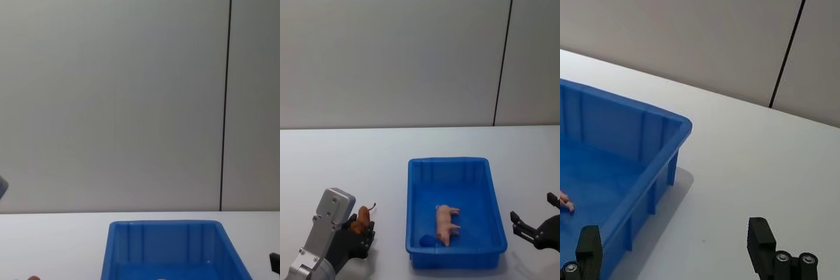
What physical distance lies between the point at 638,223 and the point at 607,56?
1.229 feet

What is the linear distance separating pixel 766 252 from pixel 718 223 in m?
0.18

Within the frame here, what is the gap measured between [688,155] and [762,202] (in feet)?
0.33

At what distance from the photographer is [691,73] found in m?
0.56

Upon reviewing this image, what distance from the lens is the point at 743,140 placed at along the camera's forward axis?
18.17 inches

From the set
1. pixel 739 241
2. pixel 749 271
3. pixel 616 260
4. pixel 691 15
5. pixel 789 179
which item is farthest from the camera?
pixel 691 15

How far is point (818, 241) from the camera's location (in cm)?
34.3

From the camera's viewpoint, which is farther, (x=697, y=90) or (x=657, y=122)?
(x=697, y=90)

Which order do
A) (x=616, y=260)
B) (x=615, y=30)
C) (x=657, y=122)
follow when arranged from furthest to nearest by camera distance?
(x=615, y=30)
(x=657, y=122)
(x=616, y=260)

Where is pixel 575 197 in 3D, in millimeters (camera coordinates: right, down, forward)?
(-120, 55, 330)

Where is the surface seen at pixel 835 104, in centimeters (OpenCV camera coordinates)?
(19.3, -5.1, 52.5)

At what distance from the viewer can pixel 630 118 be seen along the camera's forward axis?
0.36 meters

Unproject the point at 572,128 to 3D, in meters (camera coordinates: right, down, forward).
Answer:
(-0.146, -0.013, 0.391)

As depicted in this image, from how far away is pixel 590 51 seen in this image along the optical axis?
592mm

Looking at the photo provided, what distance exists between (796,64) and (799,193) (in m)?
0.20

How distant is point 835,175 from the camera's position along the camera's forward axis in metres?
0.43

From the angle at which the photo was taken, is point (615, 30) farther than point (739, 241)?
Yes

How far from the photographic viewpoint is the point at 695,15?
1.703 ft

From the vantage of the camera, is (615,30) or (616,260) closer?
(616,260)

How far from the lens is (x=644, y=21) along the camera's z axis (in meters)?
0.54

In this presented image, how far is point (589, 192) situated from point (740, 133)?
0.22 metres

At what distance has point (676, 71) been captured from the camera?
0.57 metres

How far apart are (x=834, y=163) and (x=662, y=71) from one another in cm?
29.5
